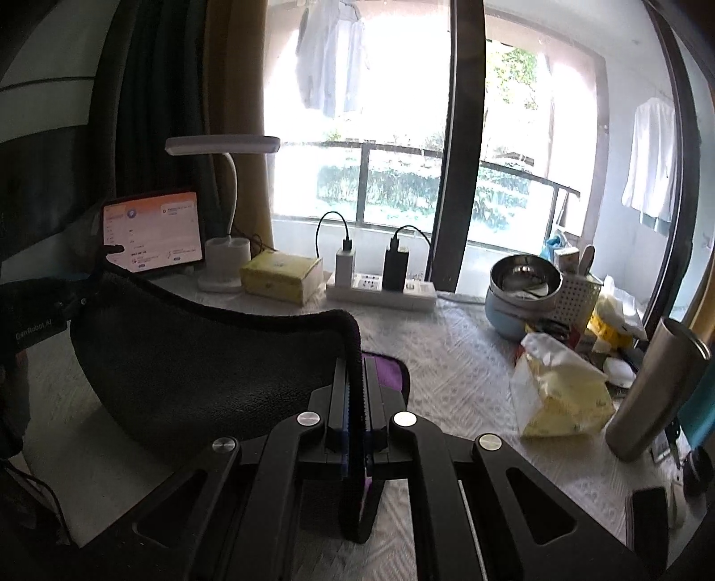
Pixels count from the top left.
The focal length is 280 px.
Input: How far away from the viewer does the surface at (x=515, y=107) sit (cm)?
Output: The surface at (x=515, y=107) sits about 130.1 cm away.
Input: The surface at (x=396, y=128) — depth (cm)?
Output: About 55.5 cm from the camera.
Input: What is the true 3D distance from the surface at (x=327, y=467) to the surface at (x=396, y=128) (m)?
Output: They're about 0.661 m apart.
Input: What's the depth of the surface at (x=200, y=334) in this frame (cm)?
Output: Maybe 15.6 cm.
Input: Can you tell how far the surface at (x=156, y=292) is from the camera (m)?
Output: Around 0.174 m.
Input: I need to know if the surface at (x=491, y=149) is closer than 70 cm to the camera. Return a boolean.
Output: False
